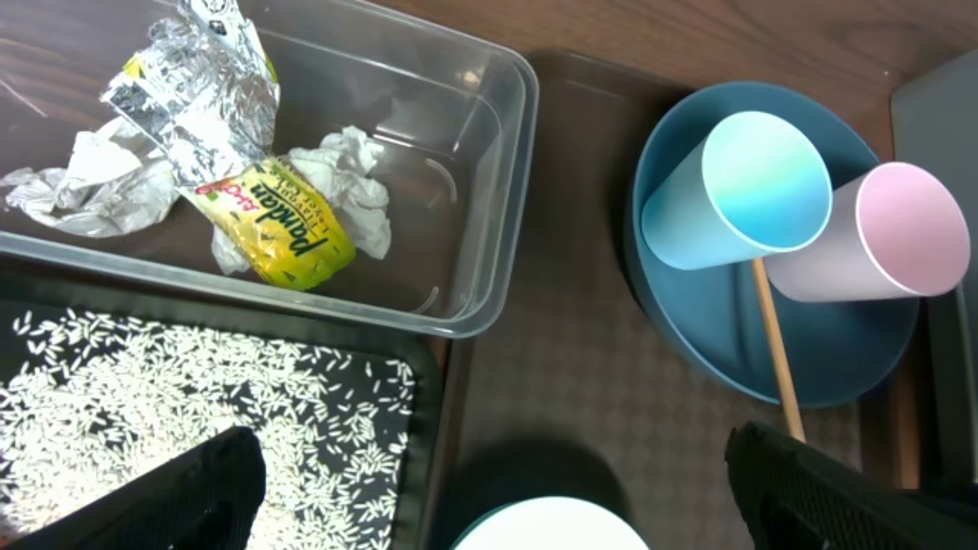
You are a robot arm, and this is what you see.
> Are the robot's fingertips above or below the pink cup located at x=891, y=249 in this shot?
below
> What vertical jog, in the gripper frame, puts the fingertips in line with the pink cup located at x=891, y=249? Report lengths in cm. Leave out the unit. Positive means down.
4
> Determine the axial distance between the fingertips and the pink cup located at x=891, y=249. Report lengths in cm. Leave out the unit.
20
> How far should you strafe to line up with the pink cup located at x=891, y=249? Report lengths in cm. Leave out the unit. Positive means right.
24
